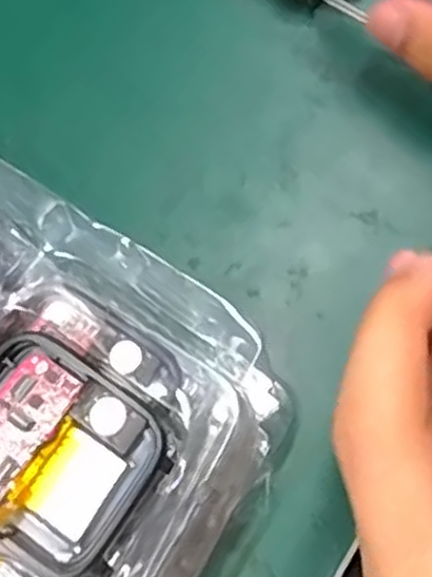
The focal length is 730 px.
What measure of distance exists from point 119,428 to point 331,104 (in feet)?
0.471

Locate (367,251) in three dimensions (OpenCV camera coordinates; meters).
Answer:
(0.050, -0.013, 0.239)

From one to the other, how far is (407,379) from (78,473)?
0.073 m

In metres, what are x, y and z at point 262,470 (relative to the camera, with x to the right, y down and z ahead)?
(0.013, 0.045, 0.198)

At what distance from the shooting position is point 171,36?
10.35 inches

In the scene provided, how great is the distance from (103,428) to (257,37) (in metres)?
0.161

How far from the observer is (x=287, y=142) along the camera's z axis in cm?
24.9

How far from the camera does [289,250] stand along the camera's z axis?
9.46 inches

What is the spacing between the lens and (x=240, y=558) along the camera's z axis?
0.723 ft

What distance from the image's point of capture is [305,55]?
0.847 ft

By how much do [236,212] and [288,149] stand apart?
0.029m

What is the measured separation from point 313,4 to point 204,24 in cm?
4.2

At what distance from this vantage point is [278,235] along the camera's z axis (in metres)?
0.241

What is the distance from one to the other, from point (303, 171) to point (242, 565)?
12.0 cm

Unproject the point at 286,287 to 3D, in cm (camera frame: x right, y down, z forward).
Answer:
(2.3, -0.1, 23.7)

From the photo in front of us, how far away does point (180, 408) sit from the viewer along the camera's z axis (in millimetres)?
176

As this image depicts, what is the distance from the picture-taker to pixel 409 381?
0.529 feet

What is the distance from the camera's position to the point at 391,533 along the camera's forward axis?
0.498 ft
